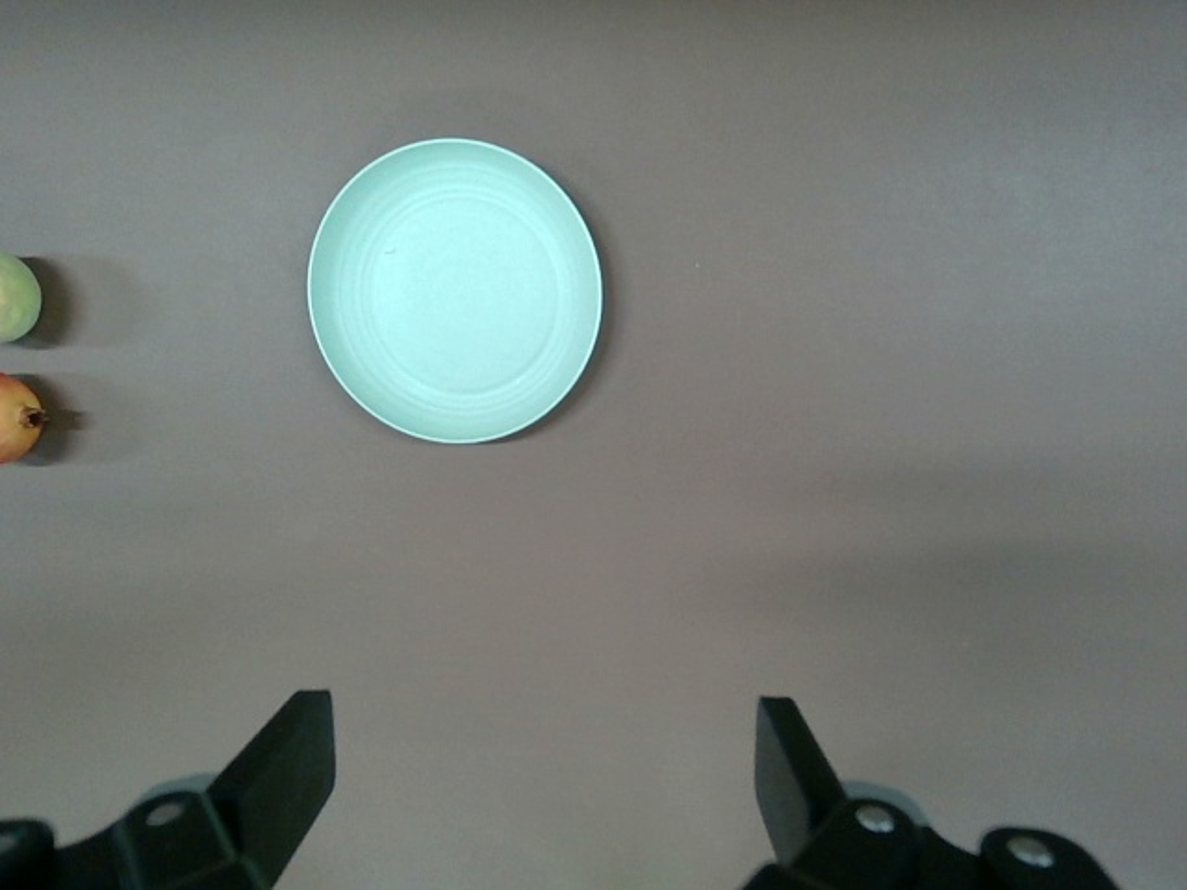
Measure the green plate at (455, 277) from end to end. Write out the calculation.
Actual size ≈ 23.0 cm
Edge pixels: (454, 139), (454, 442)
Size in pixels = 442 - 139 = 303 px
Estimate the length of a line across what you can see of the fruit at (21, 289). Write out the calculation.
Actual size ≈ 6.0 cm
Edge pixels: (21, 260), (21, 336)
Size in pixels = 336 - 260 = 76 px
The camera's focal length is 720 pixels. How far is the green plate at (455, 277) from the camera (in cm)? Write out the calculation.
Distance from the camera = focal length × actual size / size in pixels = 720 × 23.0 / 303 = 54.7 cm
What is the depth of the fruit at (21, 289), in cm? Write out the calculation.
Distance from the camera = focal length × actual size / size in pixels = 720 × 6.0 / 76 = 56.8 cm
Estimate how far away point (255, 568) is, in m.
0.620
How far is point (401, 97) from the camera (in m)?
0.547
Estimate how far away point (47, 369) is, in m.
0.601
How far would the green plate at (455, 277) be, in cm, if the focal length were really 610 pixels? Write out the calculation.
Distance from the camera = focal length × actual size / size in pixels = 610 × 23.0 / 303 = 46.3 cm
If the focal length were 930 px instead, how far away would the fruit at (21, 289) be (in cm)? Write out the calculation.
Distance from the camera = focal length × actual size / size in pixels = 930 × 6.0 / 76 = 73.4 cm
